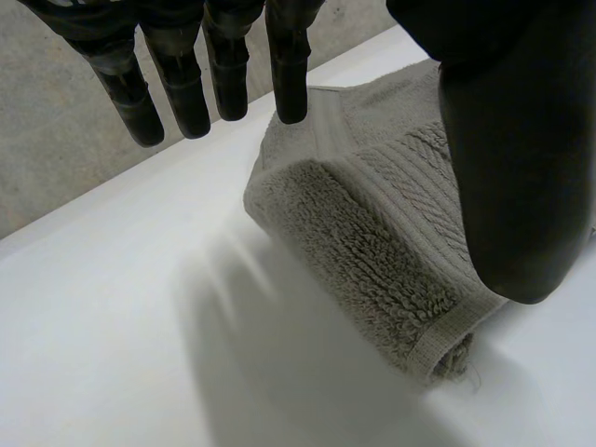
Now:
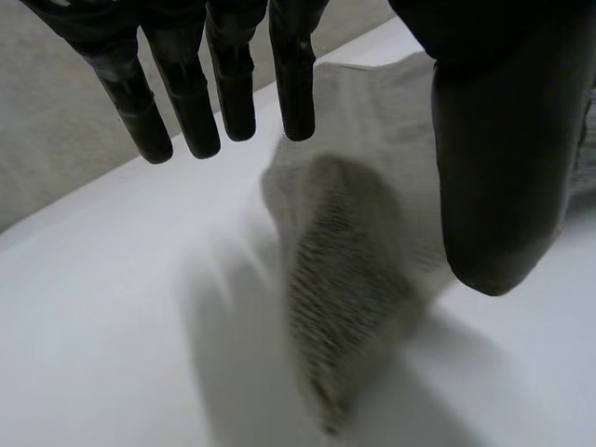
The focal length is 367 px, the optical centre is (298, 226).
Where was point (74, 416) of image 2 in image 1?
[46, 424]
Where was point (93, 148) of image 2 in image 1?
[77, 165]
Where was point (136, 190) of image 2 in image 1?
[117, 207]
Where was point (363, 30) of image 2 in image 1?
[341, 49]
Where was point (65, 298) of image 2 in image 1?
[44, 313]
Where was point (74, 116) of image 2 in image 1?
[58, 135]
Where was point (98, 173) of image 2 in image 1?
[82, 189]
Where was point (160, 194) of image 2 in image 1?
[140, 210]
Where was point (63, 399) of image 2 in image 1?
[36, 408]
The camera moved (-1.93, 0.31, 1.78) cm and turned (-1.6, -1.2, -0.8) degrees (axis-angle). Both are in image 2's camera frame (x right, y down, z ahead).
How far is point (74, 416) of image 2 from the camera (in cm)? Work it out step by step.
Match in image 1: (46, 424)
Lens distortion: small
Without the rotation = (46, 424) rotated by (1.6, 1.2, 0.8) degrees = (58, 405)
Disparity in x = 58 - 74 = -16 px
Pixels from centre = 58 - 298 = -240 px
Depth = (focal length × move right - pixels from centre × move ahead) / disparity = (367 × (-1.93) - (-240) × 1.78) / (-16) = (-708.31 - (-427.2)) / (-16) = -281.11 / (-16) = 17.6 cm
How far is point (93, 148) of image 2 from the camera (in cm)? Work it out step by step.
Match in image 1: (77, 165)
Lens distortion: small
Without the rotation = (77, 165) rotated by (1.6, 1.2, 0.8) degrees = (87, 152)
Disparity in x = 87 - 93 = -6 px, too small to triangulate
Depth ≈ 59.9 cm
